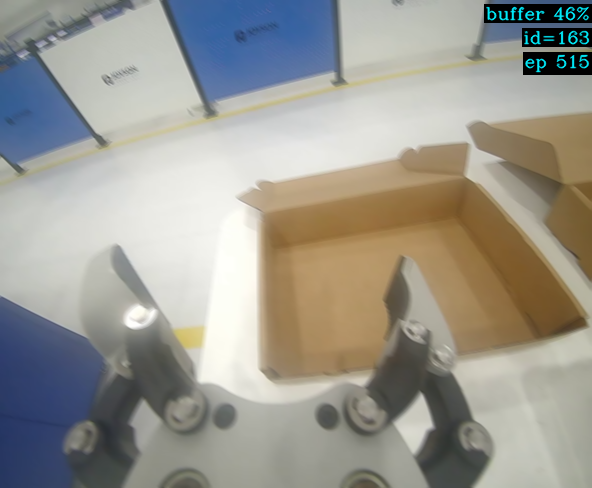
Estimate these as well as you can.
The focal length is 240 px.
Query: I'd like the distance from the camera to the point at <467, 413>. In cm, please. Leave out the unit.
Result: 7.0
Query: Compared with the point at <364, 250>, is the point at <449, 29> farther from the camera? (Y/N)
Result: Y
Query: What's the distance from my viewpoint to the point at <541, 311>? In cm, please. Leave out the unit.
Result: 26.5
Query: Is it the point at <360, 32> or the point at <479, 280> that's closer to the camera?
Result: point at <479, 280>
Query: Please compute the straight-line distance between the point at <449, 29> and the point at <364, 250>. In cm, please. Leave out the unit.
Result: 331.9
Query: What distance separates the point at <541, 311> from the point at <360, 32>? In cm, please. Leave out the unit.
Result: 307.8
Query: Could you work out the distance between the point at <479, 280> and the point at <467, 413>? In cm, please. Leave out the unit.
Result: 31.5
